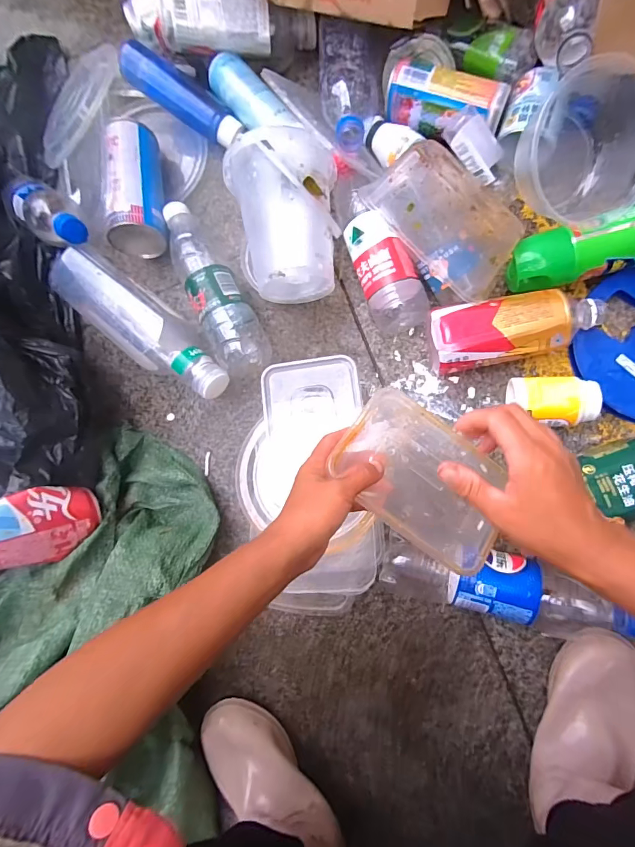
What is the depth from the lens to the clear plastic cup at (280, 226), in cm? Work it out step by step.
Edges: (277, 125), (286, 304)
Physical size across the line of sight ≈ 20.1 cm
Apparent size = √((286 - 277)² + (304 - 125)²) = 179 px
Focal length ≈ 400 px
Distance = focal length · physical size / apparent size = 400 · 20.1 / 179 = 44.9 cm
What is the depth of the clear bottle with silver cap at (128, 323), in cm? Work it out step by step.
Edges: (56, 257), (224, 391)
Physical size across the line of sight ≈ 26.7 cm
Apparent size = √((224 - 56)² + (391 - 257)²) = 215 px
Distance = focal length · physical size / apparent size = 400 · 26.7 / 215 = 49.7 cm
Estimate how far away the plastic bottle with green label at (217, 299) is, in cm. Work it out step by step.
Edges: (171, 202), (254, 373)
Physical size across the line of sight ≈ 23.6 cm
Apparent size = √((254 - 171)² + (373 - 202)²) = 190 px
Distance = focal length · physical size / apparent size = 400 · 23.6 / 190 = 49.7 cm
